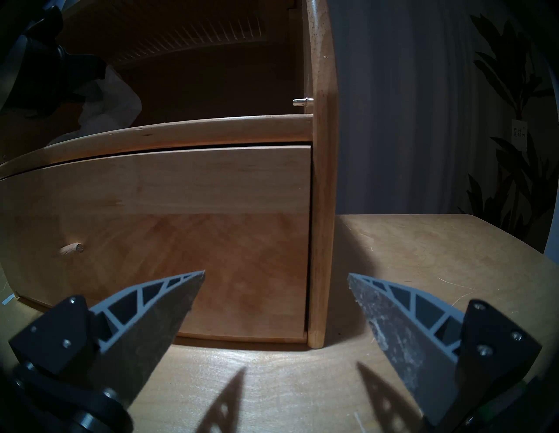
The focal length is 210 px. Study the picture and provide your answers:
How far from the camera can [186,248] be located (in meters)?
0.135

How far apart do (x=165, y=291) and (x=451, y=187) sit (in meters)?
1.256

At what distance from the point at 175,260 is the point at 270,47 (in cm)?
33.5

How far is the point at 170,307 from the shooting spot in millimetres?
81

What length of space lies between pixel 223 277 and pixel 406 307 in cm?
10.9

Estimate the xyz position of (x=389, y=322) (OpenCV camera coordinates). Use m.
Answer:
(0.042, 0.040, 0.072)

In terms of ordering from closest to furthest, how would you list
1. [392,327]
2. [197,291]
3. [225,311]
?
[392,327] → [197,291] → [225,311]

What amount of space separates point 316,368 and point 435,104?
3.777ft

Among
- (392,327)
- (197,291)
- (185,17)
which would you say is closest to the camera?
(392,327)

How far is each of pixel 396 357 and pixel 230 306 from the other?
0.368 ft

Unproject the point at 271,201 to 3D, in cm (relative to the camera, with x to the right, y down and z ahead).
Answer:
(-0.3, -0.8, 12.2)

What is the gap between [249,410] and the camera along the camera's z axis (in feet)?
0.374

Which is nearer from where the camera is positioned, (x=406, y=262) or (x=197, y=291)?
(x=197, y=291)

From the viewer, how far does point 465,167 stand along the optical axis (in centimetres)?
91.1

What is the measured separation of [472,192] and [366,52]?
0.794 m

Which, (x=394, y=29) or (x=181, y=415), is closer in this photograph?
(x=181, y=415)

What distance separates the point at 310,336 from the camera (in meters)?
0.158

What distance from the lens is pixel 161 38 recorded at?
0.256 meters

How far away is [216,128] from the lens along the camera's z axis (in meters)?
0.115

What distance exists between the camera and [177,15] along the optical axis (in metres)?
0.211

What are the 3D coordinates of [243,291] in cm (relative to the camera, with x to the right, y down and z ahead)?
(-2.3, 5.3, 14.4)

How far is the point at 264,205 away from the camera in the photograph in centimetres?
12.3

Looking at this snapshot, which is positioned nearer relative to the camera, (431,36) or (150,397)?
(150,397)
